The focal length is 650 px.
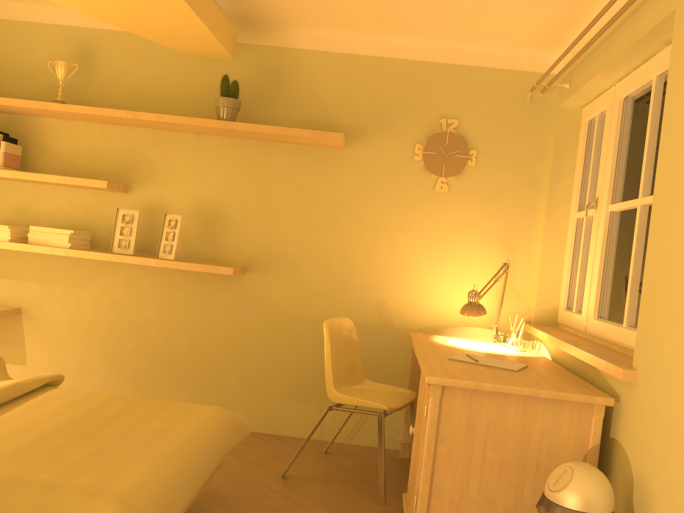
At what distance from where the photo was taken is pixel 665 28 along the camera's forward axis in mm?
2439

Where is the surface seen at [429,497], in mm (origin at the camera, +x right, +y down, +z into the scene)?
(321, 891, 2389)

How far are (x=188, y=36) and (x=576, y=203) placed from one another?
2.28 m

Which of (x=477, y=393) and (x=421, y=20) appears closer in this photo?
(x=477, y=393)

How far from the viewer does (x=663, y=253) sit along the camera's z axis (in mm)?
2126

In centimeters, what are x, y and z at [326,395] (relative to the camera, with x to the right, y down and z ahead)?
(-9, 83, 387)

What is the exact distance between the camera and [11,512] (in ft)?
5.53

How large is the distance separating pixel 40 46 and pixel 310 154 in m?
1.76

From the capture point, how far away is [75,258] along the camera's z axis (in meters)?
3.96

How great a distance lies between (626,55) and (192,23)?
200 cm

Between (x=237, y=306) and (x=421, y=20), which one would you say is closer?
(x=421, y=20)

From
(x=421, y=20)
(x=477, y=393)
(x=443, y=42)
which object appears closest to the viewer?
(x=477, y=393)

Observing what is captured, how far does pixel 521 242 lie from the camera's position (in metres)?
3.81

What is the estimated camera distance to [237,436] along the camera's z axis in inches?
107

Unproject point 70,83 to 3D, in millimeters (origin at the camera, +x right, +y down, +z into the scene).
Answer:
(-1636, -1042, 3965)

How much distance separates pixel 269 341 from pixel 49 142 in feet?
5.87

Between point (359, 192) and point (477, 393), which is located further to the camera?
point (359, 192)

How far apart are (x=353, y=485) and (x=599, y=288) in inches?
60.0

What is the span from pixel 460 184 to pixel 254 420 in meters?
1.86

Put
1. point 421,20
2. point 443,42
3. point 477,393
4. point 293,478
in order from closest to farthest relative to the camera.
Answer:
point 477,393, point 293,478, point 421,20, point 443,42

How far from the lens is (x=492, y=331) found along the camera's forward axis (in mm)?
3815

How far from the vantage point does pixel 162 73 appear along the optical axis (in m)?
3.93

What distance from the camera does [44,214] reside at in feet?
13.0
